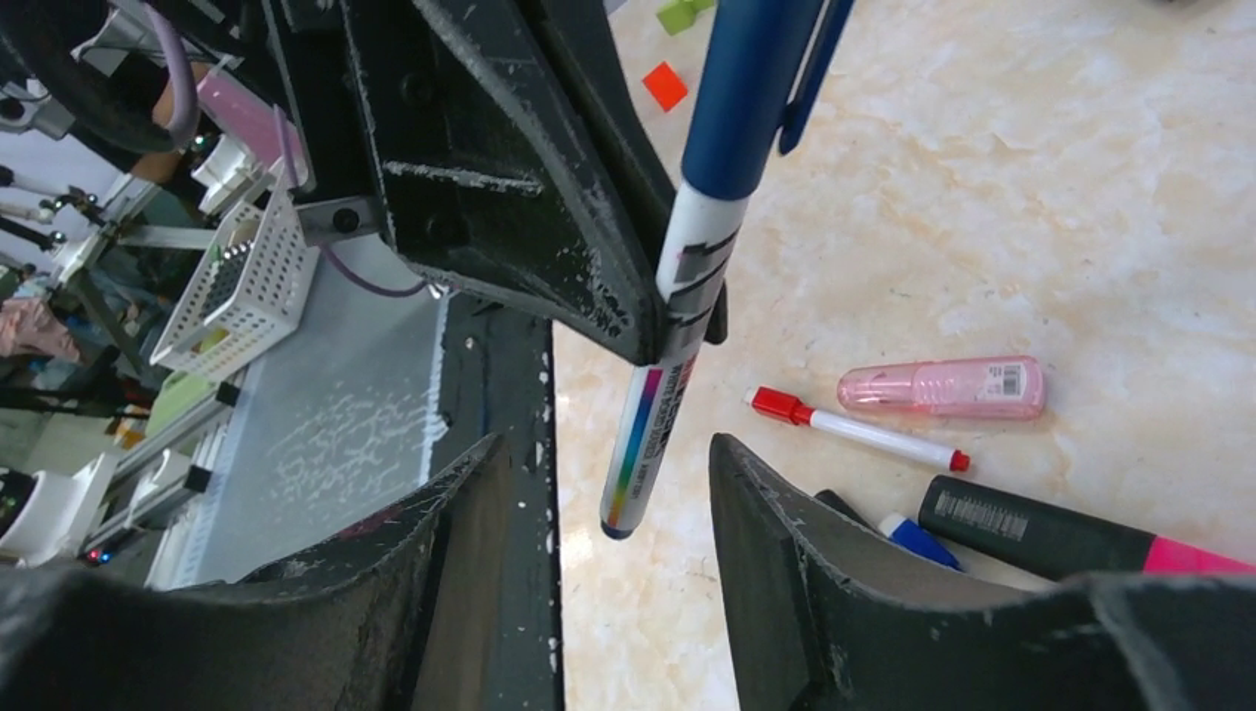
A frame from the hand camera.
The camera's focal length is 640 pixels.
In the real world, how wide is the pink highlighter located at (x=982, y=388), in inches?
0.9 in
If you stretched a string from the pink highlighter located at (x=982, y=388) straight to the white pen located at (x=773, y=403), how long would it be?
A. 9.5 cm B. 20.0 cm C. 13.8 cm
A
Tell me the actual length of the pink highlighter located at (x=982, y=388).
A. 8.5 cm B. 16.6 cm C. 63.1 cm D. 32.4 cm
A
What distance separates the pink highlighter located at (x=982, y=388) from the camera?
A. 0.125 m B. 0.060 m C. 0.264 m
C
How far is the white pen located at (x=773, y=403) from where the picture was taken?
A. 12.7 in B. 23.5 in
A
